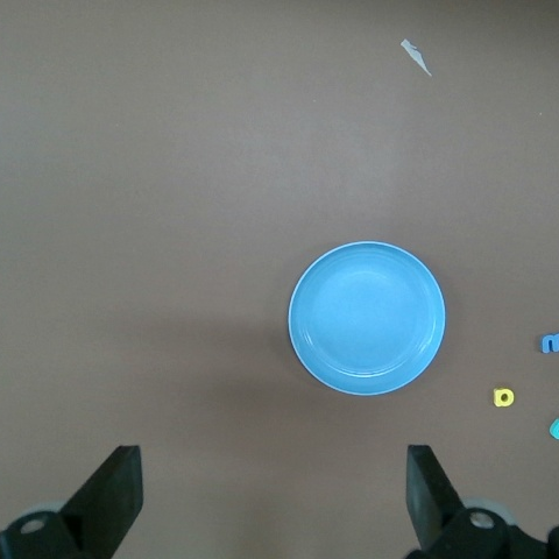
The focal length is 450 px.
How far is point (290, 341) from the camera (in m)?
0.59
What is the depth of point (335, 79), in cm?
55.5
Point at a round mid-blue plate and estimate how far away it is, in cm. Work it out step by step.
Position in the image: (366, 315)
Edge pixels: (289, 318), (444, 318)
Span in the image = 444 − 289 = 155 px
Actual span ≈ 19.6 cm
Distance = focal length × actual span ÷ span in the image = 450 × 19.6 ÷ 155 = 56.9 cm
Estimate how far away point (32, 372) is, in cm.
59.5
